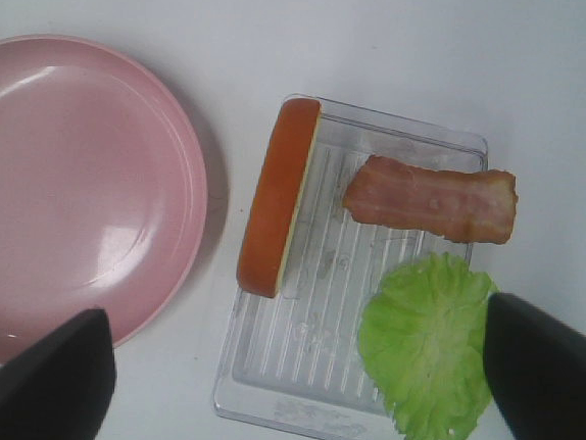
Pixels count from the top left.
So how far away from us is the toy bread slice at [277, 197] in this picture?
Estimated at 22.0 cm.
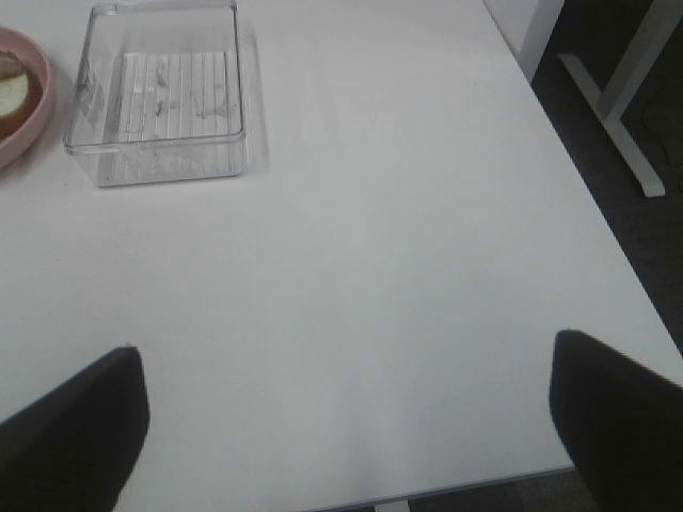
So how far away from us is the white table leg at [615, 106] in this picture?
Estimated at 141.0 cm.
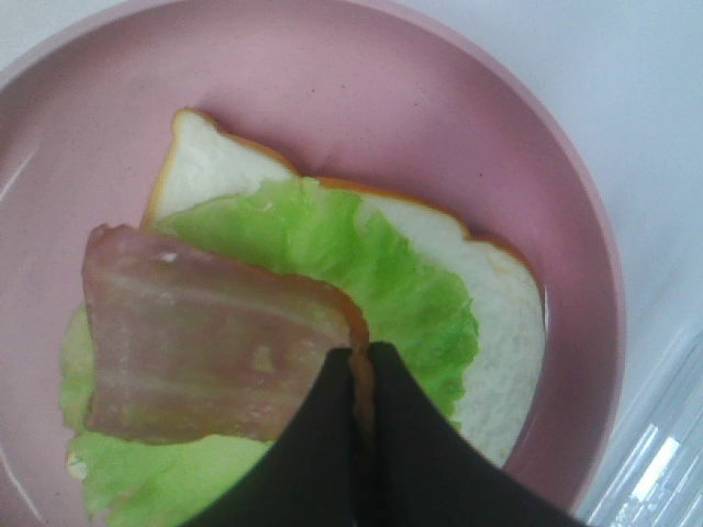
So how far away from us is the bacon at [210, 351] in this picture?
Estimated at 13.5 cm.
